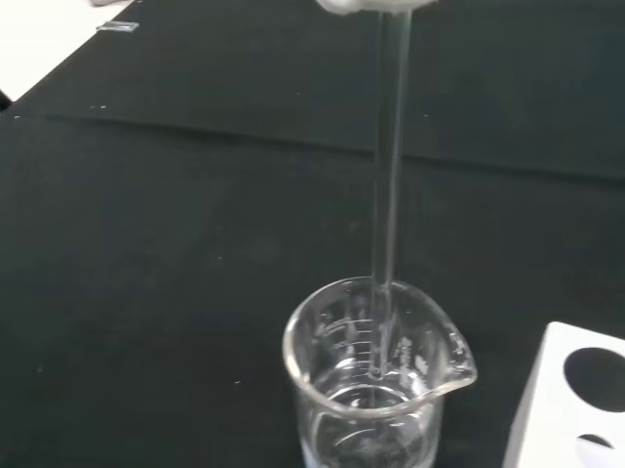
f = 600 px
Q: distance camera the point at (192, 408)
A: 32.9 cm
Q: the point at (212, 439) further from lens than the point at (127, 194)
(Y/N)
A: N
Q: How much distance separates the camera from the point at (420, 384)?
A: 28.0 cm
